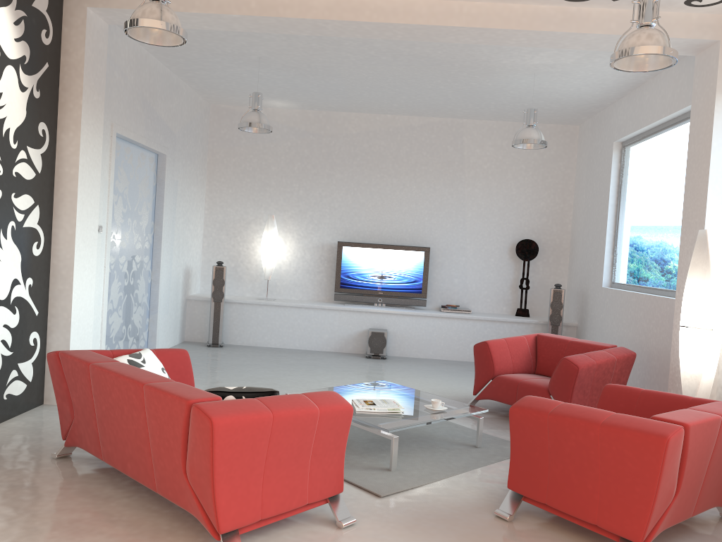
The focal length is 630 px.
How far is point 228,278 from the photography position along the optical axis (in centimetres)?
949

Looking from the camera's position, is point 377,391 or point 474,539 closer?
point 474,539

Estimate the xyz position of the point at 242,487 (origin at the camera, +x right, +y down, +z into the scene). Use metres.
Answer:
(-0.55, 1.00, 2.89)

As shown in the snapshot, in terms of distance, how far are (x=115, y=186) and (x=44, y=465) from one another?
3.44m

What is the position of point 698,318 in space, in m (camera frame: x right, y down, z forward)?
(2.47, 0.35, 4.58)

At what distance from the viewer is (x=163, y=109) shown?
7.53 meters

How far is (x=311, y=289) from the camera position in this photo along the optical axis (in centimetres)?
945

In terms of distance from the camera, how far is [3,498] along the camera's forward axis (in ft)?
11.1

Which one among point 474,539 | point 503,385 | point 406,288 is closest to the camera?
point 474,539

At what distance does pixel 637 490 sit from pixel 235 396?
2024 millimetres

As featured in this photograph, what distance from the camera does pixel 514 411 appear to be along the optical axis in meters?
3.56

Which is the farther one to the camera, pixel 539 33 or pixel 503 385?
pixel 503 385

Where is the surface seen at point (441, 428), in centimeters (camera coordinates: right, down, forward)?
(67, 132, 527)

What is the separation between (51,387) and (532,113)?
5.40 m

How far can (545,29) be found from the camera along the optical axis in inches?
196

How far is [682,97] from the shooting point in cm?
596

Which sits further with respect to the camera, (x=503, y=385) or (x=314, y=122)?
(x=314, y=122)

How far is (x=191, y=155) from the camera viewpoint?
8678 mm

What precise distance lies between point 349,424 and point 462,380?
14.0 feet

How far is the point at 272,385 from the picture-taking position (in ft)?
21.3

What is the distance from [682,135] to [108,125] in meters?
5.64

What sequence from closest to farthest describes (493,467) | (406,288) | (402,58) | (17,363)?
(493,467), (17,363), (402,58), (406,288)

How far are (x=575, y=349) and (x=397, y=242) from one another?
394 centimetres
